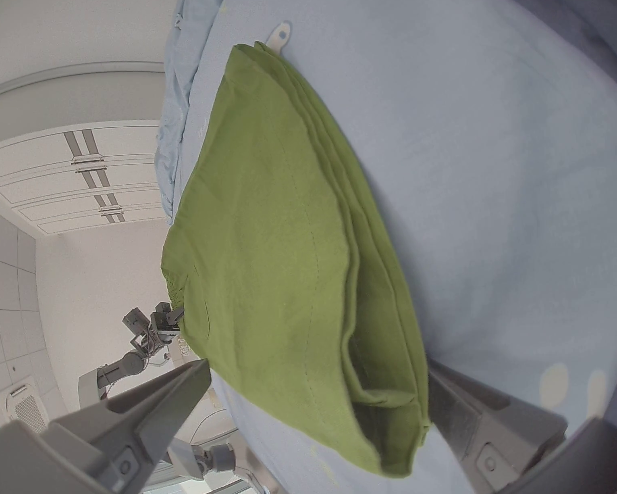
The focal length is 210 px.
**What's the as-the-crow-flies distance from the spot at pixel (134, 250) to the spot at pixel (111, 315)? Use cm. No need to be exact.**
112 cm.

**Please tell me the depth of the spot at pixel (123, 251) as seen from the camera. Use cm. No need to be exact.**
246 cm.

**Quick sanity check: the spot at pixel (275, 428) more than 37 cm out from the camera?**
Nope.

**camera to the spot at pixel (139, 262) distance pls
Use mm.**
2618 mm.

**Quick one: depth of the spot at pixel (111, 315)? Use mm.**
2335 mm.

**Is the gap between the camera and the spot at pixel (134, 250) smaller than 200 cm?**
Nope.

